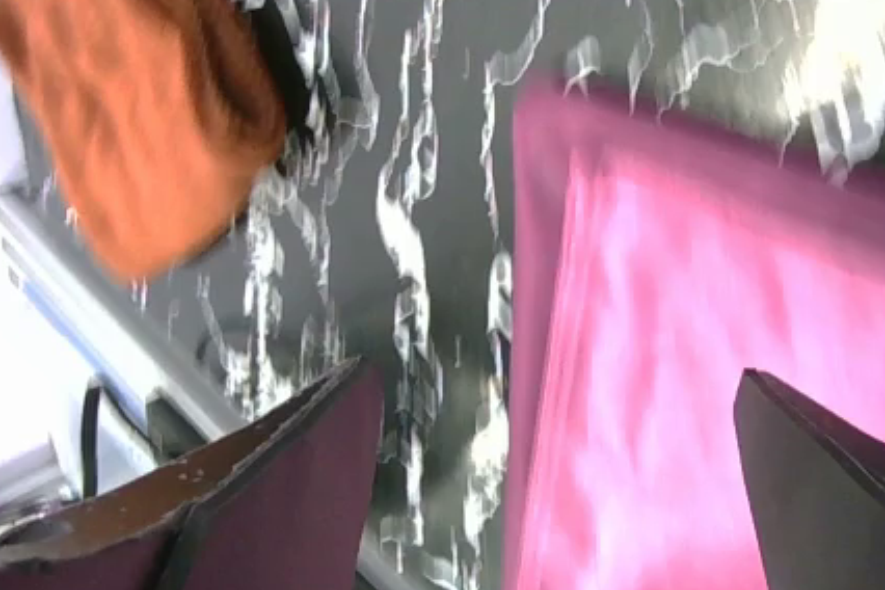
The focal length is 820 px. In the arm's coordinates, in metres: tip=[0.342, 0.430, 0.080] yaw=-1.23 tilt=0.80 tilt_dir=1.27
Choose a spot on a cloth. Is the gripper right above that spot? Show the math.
Cloth: pixel (119, 34)
Spot straight below the gripper: (728, 267)
Offset right in the picture ~ -0.232 m
Offset up in the picture ~ 0.041 m
Picture right, in the arm's axes = (cos(yaw), sin(yaw)) = (cos(-1.23), sin(-1.23)) = (0.334, -0.942)
Picture up, in the arm's axes = (-sin(yaw), cos(yaw)) = (0.942, 0.334)
Move = offset right * picture right + offset up * picture up = -0.232 * (0.334, -0.942) + 0.041 * (0.942, 0.334) = (-0.039, 0.232) m
Target = tip + move = (0.342, 0.430) + (-0.039, 0.232) = (0.303, 0.662) m
Distance to move = sqrt((-0.039)**2 + 0.232**2) = 0.235 m
Lined up (within 0.02 m)? 0.235 >= 0.02, so no
